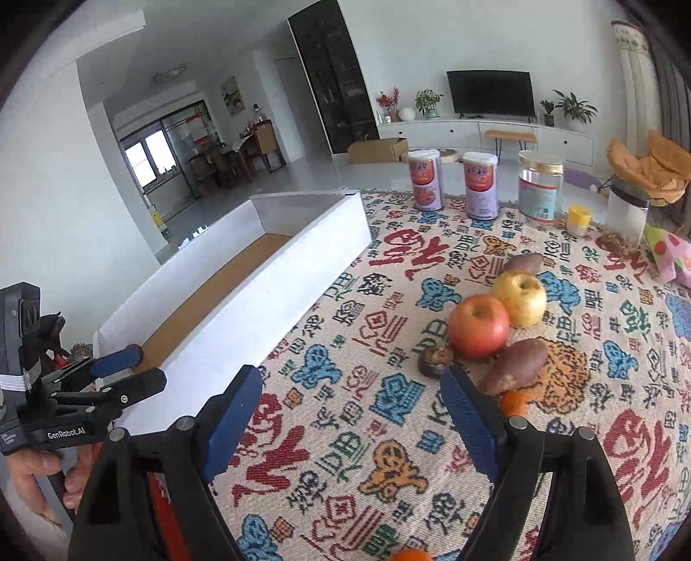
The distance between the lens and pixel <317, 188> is 250.9 cm.
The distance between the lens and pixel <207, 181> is 423.0 cm.
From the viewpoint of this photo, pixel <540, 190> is 33.3 cm away.
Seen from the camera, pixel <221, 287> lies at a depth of 48.8 cm.
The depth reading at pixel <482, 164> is 36.4 cm.
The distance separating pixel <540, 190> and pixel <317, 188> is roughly 244.3 cm.
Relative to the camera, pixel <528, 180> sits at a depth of 34.6 cm.
